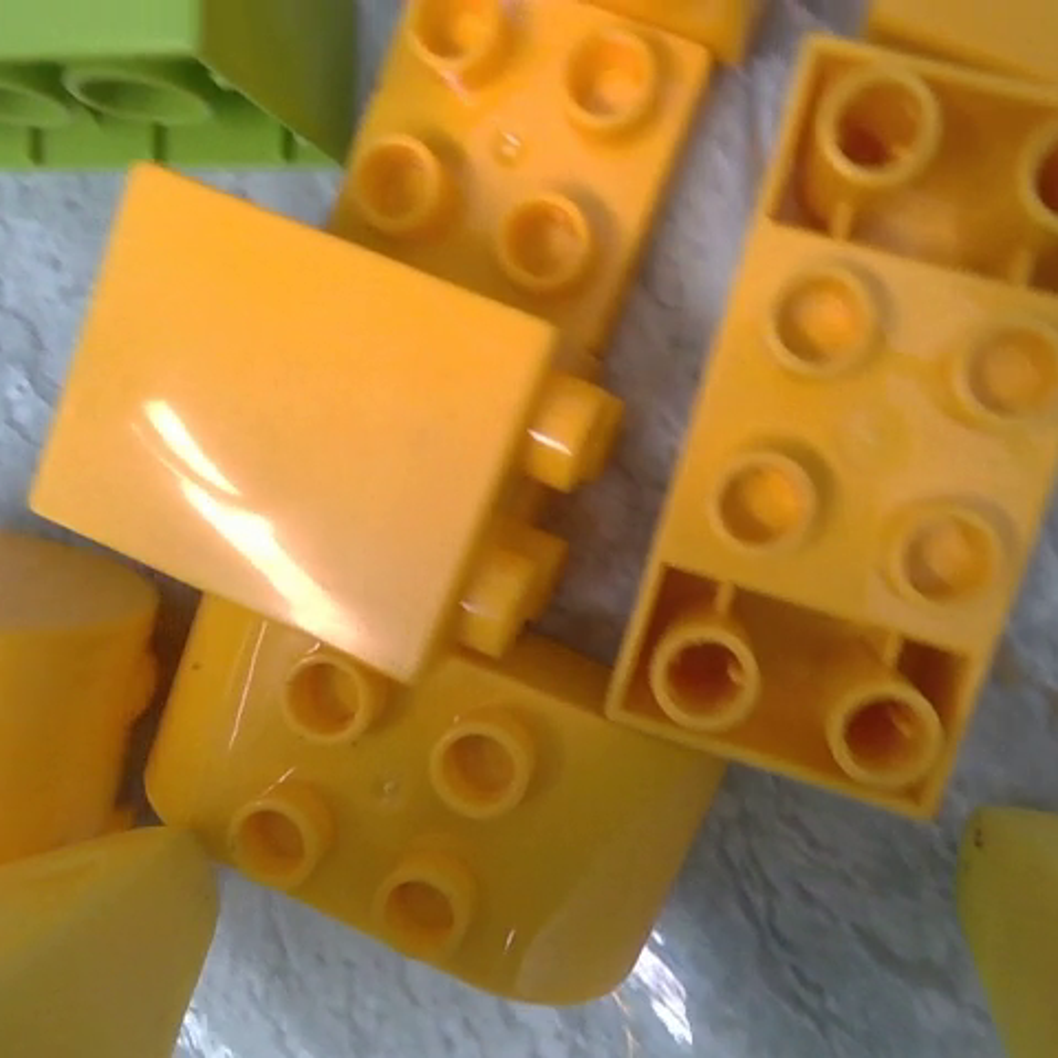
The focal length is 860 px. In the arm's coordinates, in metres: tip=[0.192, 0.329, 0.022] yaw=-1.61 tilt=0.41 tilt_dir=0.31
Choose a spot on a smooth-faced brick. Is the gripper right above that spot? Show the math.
Smooth-faced brick: at (294, 408)
Where the gripper would land: (581, 855)
Error right in the picture ≈ -0.021 m
Error up in the picture ≈ 0.047 m
Picture right, in the arm's axes = (cos(yaw), sin(yaw)) = (cos(-1.61), sin(-1.61)) = (-0.039, -0.999)
Picture up, in the arm's axes = (-sin(yaw), cos(yaw)) = (0.999, -0.039)
Move = error right × picture right + error up × picture up = -0.021 × (-0.039, -0.999) + 0.047 × (0.999, -0.039) = (0.048, 0.019) m
Goal = tip + move = (0.192, 0.329) + (0.048, 0.019) = (0.240, 0.348) m
Length of the move = √(0.048² + 0.019²) = 0.052 m
Lined up (within 0.02 m)? 0.052 ≥ 0.02, so no
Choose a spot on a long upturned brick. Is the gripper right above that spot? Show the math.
Long upturned brick: at (889, 419)
Where the gripper would land: (581, 855)
Error right in the picture ≈ 0.029 m
Error up in the picture ≈ 0.045 m
Picture right, in the arm's axes = (cos(yaw), sin(yaw)) = (cos(-1.61), sin(-1.61)) = (-0.039, -0.999)
Picture up, in the arm's axes = (-sin(yaw), cos(yaw)) = (0.999, -0.039)
Move = error right × picture right + error up × picture up = 0.029 × (-0.039, -0.999) + 0.045 × (0.999, -0.039) = (0.044, -0.031) m
Goal = tip + move = (0.192, 0.329) + (0.044, -0.031) = (0.236, 0.298) m
Length of the move = √(0.044² + (-0.031)²) = 0.054 m
Lined up (within 0.02 m)? 0.054 ≥ 0.02, so no
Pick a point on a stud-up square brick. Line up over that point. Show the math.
Stud-up square brick: at (415, 816)
Where the gripper would land: (581, 855)
Error right in the picture ≈ -0.015 m
Error up in the picture ≈ 0.007 m
Picture right, in the arm's axes = (cos(yaw), sin(yaw)) = (cos(-1.61), sin(-1.61)) = (-0.039, -0.999)
Picture up, in the arm's axes = (-sin(yaw), cos(yaw)) = (0.999, -0.039)
Move = error right × picture right + error up × picture up = -0.015 × (-0.039, -0.999) + 0.007 × (0.999, -0.039) = (0.008, 0.015) m
Goal = tip + move = (0.192, 0.329) + (0.008, 0.015) = (0.200, 0.344) m
Length of the move = √(0.008² + 0.015²) = 0.017 m
Already lined up (within 0.02 m)? 0.017 < 0.02, so yes
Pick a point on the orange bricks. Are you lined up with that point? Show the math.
Orange bricks: at (527, 155)
Where the gripper would land: (581, 855)
Error right in the picture ≈ -0.003 m
Error up in the picture ≈ 0.073 m
Picture right, in the arm's axes = (cos(yaw), sin(yaw)) = (cos(-1.61), sin(-1.61)) = (-0.039, -0.999)
Picture up, in the arm's axes = (-sin(yaw), cos(yaw)) = (0.999, -0.039)
Move = error right × picture right + error up × picture up = -0.003 × (-0.039, -0.999) + 0.073 × (0.999, -0.039) = (0.073, 0.000) m
Goal = tip + move = (0.192, 0.329) + (0.073, 0.000) = (0.265, 0.329) m
Length of the move = √(0.073² + 0.000²) = 0.073 m
Lined up (within 0.02 m)? 0.073 ≥ 0.02, so no
